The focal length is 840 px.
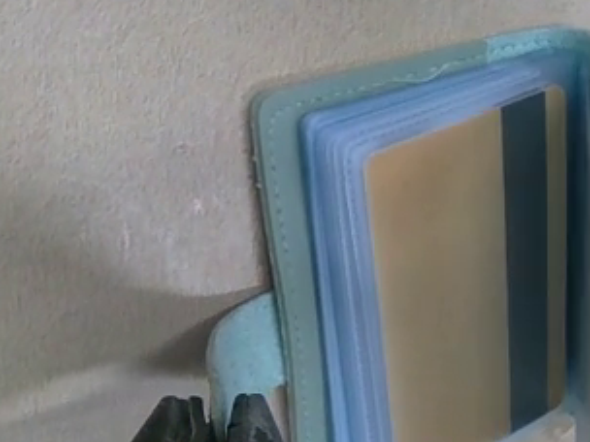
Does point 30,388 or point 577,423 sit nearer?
point 30,388

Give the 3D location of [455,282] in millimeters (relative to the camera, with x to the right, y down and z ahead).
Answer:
(37, 14, 196)

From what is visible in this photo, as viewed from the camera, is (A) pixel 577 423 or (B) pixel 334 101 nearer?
(B) pixel 334 101

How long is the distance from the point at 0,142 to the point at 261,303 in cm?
6.4

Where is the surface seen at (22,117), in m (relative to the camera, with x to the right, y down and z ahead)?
(-0.046, -0.017, 0.140)

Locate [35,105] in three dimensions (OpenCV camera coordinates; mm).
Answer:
(-44, -19, 141)

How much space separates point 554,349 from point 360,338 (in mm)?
67

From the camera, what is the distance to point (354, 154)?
0.560ft

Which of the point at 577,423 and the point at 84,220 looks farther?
the point at 577,423

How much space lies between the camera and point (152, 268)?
0.161m

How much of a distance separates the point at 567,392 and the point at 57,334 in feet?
0.481

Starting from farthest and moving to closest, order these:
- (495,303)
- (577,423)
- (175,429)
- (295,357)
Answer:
(577,423) > (495,303) > (295,357) > (175,429)

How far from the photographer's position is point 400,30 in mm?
175

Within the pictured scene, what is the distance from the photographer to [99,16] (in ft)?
0.467

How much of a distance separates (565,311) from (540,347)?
1.2 cm

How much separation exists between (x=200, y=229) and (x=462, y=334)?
75mm

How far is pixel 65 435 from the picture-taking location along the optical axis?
0.161 metres

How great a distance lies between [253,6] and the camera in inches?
6.17

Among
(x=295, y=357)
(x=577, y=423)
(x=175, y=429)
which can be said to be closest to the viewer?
(x=175, y=429)

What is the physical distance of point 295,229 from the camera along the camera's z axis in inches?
6.79

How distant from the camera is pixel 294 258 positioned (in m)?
0.174

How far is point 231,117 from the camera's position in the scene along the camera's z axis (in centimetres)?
16.1
